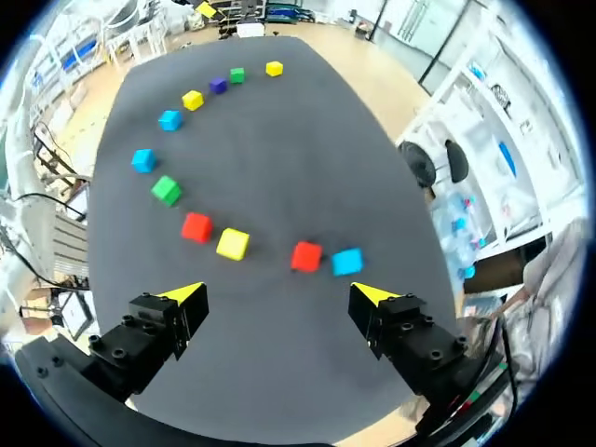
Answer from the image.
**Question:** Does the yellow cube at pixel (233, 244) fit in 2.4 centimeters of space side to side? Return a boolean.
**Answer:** false

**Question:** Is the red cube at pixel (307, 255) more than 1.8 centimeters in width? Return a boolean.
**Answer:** true

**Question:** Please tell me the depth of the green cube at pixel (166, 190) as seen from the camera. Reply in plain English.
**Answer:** Close to 25 centimeters.

